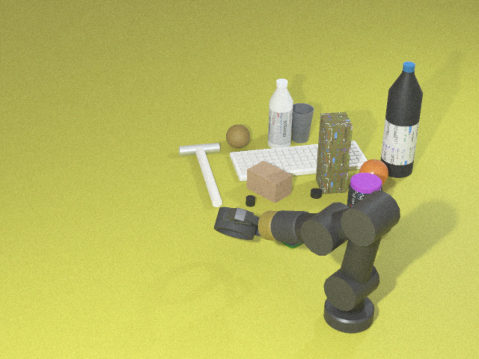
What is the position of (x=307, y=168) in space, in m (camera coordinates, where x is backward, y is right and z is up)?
(-2.493, 0.180, 0.029)

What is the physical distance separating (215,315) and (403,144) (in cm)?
74.5

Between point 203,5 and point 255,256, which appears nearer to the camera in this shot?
point 255,256

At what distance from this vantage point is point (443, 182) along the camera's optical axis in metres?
2.47

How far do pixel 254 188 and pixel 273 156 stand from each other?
0.16 metres

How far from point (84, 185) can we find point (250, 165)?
0.44 m

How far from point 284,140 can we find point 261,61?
1.864ft

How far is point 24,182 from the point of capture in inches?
96.01

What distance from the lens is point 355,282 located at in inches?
75.24

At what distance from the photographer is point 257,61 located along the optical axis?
3080 millimetres

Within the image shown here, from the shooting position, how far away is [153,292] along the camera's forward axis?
206.7cm

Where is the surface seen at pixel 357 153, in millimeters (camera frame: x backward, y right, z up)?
(-2558, 321, 70)

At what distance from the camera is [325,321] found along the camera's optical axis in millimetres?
1988

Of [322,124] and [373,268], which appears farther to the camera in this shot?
[322,124]

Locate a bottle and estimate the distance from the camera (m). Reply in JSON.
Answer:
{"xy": [402, 123], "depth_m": 2.401}

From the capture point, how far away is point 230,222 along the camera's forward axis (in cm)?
208.8

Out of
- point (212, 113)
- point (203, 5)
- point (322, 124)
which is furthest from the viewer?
point (203, 5)

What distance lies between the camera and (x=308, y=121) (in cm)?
259.5
